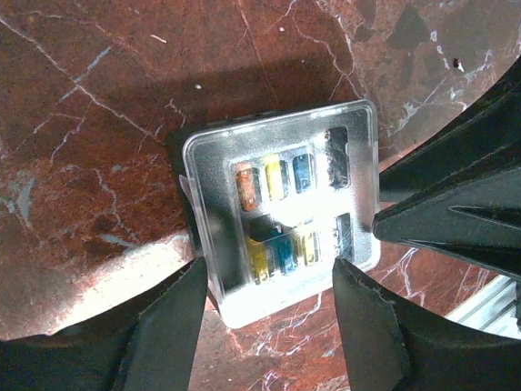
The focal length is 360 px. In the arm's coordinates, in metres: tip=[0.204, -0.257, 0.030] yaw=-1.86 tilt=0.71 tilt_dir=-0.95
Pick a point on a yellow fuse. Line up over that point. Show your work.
Yellow fuse: pixel (271, 161)
Going straight down, the gripper lands at: (256, 262)
Error right in the image ≈ 0.007 m
Error up in the image ≈ 0.042 m
Image right, in the arm's axes = (cos(yaw), sin(yaw)) = (cos(-1.86), sin(-1.86)) = (-0.285, -0.958)
Image up, in the arm's axes = (-sin(yaw), cos(yaw)) = (0.958, -0.285)
Move = error right × image right + error up × image up = 0.007 × (-0.285, -0.958) + 0.042 × (0.958, -0.285) = (0.038, -0.019) m
New position = tip + move = (0.204, -0.257) + (0.038, -0.019) = (0.242, -0.276) m
Distance to move = √(0.038² + (-0.019)²) = 0.042 m
Already lined up (within 0.02 m)? 0.042 ≥ 0.02, so no
